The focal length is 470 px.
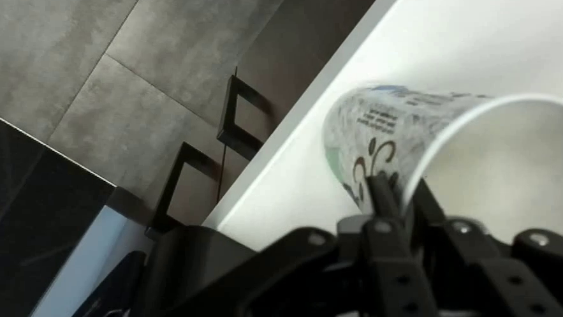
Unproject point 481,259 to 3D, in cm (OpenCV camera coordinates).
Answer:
(4.7, 2.4, 10.7)

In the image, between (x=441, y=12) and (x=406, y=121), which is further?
(x=441, y=12)

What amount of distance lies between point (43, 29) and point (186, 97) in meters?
0.33

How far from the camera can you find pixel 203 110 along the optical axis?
1130mm

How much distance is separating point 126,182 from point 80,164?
0.372ft

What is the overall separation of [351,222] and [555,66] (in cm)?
19.8

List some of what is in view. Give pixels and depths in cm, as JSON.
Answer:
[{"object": "coffee cup", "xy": [388, 122], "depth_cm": 19.1}]

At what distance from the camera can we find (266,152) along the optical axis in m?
0.29

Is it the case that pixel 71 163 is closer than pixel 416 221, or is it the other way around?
pixel 416 221

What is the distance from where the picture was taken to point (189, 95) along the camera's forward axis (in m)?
1.12

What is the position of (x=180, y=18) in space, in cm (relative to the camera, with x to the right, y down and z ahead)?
(-22.2, -31.1, 105.5)

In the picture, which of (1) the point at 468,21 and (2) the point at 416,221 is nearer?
(2) the point at 416,221

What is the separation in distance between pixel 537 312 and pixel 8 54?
1184mm

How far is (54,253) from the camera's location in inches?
48.45

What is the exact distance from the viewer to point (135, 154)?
45.48 inches

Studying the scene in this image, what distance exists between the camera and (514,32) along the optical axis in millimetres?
258

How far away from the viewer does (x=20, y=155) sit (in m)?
1.13

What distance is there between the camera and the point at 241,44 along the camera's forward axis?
1084 mm
